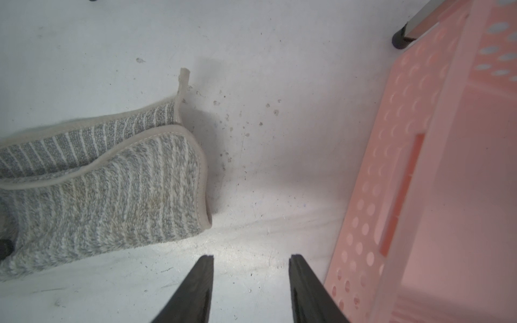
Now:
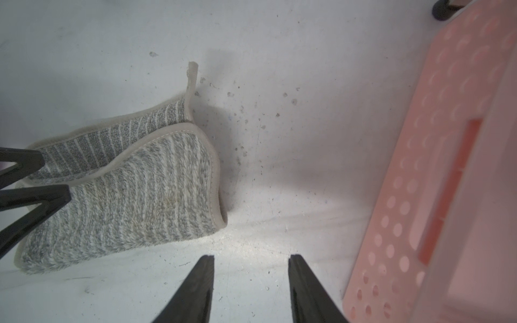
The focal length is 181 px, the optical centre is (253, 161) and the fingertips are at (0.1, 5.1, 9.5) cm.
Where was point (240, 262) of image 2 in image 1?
[224, 266]
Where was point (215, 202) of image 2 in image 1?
[202, 202]
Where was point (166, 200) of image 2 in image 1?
[151, 201]
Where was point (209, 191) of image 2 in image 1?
[196, 191]
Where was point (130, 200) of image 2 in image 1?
[111, 200]
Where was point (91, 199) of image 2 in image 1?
[68, 199]
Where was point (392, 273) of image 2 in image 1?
[360, 268]
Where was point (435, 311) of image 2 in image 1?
[391, 299]
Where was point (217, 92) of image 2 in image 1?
[203, 100]
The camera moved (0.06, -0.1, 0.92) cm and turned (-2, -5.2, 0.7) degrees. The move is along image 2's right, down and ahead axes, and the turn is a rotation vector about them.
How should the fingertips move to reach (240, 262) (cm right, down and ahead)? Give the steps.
In image 1: (224, 266)
Lens distortion: small
Without the rotation = (224, 266) rotated by (2, 5.2, -0.7) degrees = (242, 257)
Parallax in y = 257 - 262 = -5 px, too small to triangulate
Depth ≈ 17.9 cm
Right of the camera ≈ -1.2 cm
Down from the camera ≈ 9.3 cm
From the fingertips = (right, down, depth) - fingertips = (-1.2, 9.3, 17.9) - (0.1, 5.1, 9.5) = (-1.3, 4.2, 8.4) cm
Would closing now pinch that exact spot? no
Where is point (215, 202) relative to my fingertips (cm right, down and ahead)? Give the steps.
In image 1: (202, 202)
Lens distortion: small
Without the rotation = (202, 202) rotated by (2, 5.2, -0.7) degrees = (220, 195)
Parallax in y = 195 - 202 = -7 px, too small to triangulate
Depth ≈ 16.2 cm
Right of the camera ≈ -3.4 cm
Down from the camera ≈ 3.4 cm
From the fingertips = (right, down, depth) - fingertips = (-3.4, 3.4, 16.2) - (0.1, 5.1, 9.5) = (-3.5, -1.7, 6.7) cm
Would closing now pinch that exact spot? no
